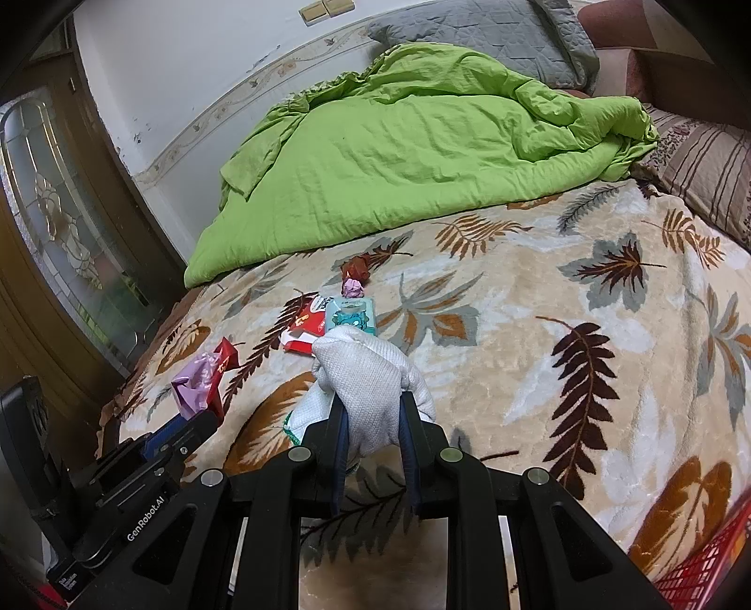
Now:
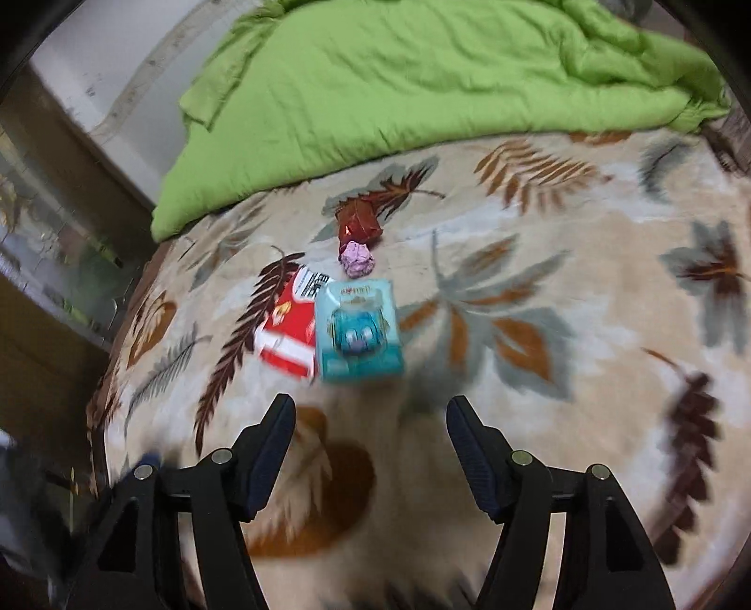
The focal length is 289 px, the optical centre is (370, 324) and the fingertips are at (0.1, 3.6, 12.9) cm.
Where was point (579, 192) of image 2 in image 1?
[497, 238]
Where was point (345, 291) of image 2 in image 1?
[344, 302]
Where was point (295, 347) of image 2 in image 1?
[310, 337]
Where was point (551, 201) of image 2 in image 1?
[480, 248]
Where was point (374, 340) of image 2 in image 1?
[359, 326]
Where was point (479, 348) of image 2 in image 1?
[423, 330]
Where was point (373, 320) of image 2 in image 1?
[360, 317]
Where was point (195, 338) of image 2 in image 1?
[230, 345]
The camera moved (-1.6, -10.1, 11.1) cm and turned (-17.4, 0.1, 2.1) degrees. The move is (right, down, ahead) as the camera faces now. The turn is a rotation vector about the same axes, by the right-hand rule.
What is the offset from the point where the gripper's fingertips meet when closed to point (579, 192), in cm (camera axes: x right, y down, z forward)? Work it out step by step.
In image 1: (497, 238)
Lens distortion: too large to triangulate
Estimated depth ≈ 17.5 cm
Right of the camera ≈ 17.4 cm
Down from the camera ≈ -11.0 cm
Offset = (right, down, depth) - fingertips = (17.4, -11.0, 17.5) - (0.1, 3.6, 12.9) = (17.3, -14.6, 4.6) cm
Between the fingers? no
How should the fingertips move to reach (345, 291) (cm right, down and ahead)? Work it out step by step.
In image 1: (344, 302)
Lens distortion: small
Corrected for the turn = (344, 302) rotated by (17.4, -0.1, -2.1) degrees = (339, 210)
Disparity in y = 210 - 291 = -81 px
Pixels from centre = 210 - 324 = -114 px
Depth = (focal length * move down - pixels from centre * move ahead) / disparity = (289 * (-10.1) - (-114) * 11.1) / (-81) = (-2918.9 - (-1265.4)) / (-81) = -1653.5 / (-81) = 20.4 cm
Right of the camera = (x - centre x) * depth / focal length = (345 - 370) * 20.4 / 289 = -1.8 cm
Down from the camera = (y - centre y) * depth / focal length = (291 - 324) * 20.4 / 289 = -2.3 cm
Offset = (right, down, depth) - fingertips = (-1.8, -2.3, 20.4) - (0.1, 3.6, 12.9) = (-1.9, -5.9, 7.5) cm
Between the fingers? no
